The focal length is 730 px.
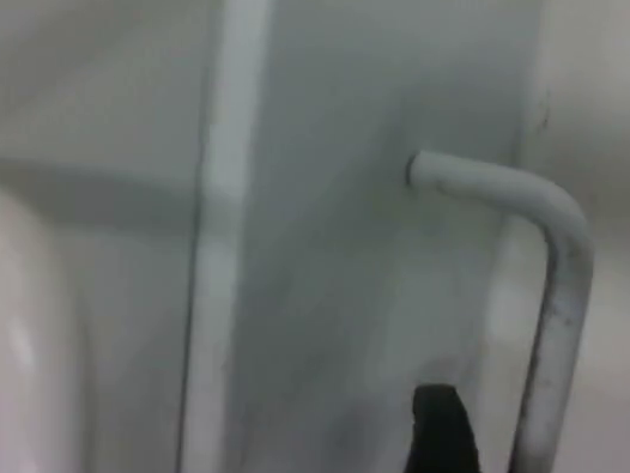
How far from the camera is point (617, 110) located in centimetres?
14.8

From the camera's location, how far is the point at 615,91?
0.148 m

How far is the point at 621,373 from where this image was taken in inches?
6.00

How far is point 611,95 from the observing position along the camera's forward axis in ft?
0.487

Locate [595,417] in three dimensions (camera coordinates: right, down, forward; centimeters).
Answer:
(6.0, 3.9, 15.7)

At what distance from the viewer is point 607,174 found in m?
0.150

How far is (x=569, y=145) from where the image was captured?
154 millimetres

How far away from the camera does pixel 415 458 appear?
9.3 centimetres

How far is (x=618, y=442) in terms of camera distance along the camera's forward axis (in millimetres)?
154

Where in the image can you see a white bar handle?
[565, 286]

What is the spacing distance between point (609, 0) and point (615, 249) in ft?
0.164

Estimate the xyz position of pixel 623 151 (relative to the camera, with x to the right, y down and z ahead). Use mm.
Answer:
(62, -17, 148)

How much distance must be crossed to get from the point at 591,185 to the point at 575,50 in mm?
28
